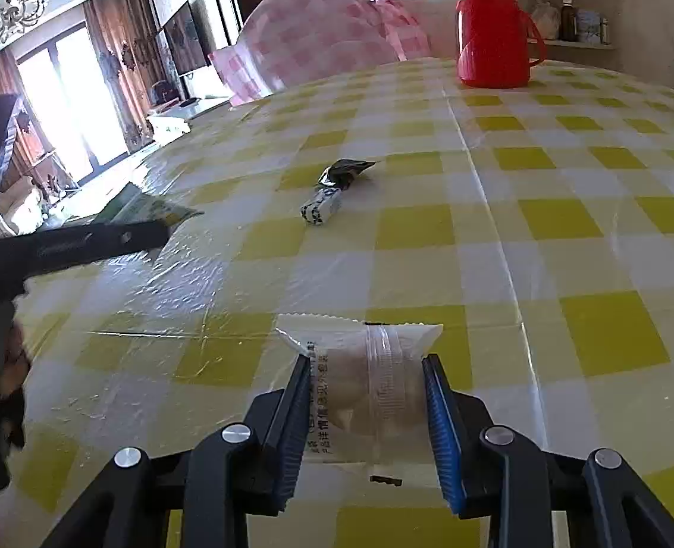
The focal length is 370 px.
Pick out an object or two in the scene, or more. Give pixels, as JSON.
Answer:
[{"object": "clear-wrapped pale round pastry", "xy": [366, 386]}]

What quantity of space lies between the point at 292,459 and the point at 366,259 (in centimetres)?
18.2

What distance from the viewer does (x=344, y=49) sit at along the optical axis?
3.586 feet

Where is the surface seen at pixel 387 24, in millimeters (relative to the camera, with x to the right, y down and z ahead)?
(171, -950, 1146)

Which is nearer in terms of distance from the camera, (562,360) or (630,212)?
(562,360)

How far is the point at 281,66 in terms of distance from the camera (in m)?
1.095

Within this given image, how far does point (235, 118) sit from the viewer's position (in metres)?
0.713

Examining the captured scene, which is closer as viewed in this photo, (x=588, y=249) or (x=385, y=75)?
(x=588, y=249)

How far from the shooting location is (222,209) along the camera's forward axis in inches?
14.36

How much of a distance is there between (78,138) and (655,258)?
558.6 centimetres

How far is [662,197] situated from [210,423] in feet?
1.287

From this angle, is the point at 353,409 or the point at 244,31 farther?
the point at 244,31

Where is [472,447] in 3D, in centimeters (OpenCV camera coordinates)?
(2.9, 3.8, 7.0)

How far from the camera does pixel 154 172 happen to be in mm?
564

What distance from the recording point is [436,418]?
0.293ft

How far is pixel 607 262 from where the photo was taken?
19.2cm

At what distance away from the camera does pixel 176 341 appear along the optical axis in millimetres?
228

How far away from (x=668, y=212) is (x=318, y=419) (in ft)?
1.040
